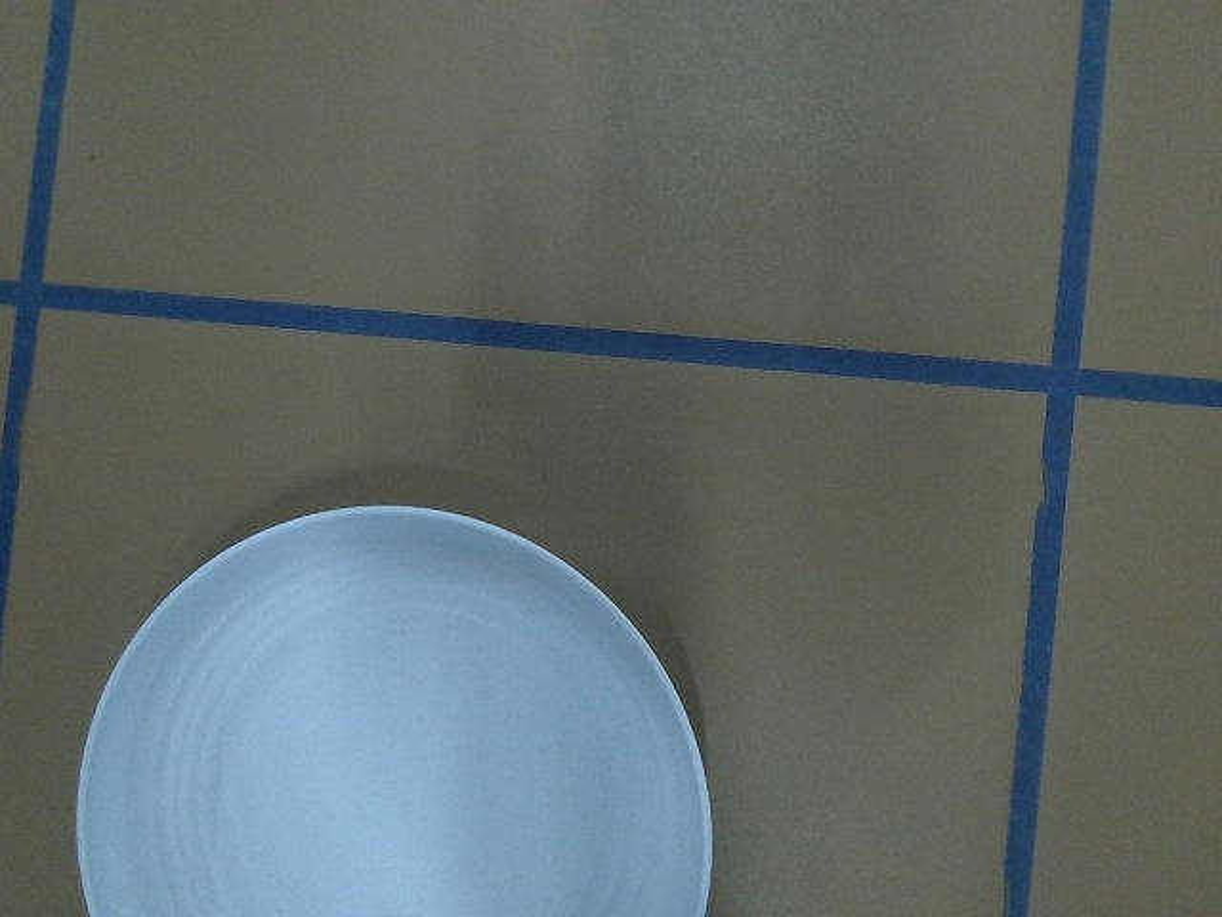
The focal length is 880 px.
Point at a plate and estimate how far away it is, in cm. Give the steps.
Location: (384, 711)
Opposite edges: (96, 711), (682, 711)
Size in the image = 682 - 96 = 586 px
True size ≈ 21.7 cm
Distance from the camera = focal length × true size / size in the image = 880 × 21.7 / 586 = 32.6 cm
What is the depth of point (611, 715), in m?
0.33
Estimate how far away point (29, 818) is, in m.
0.35
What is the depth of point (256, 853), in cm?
34.1
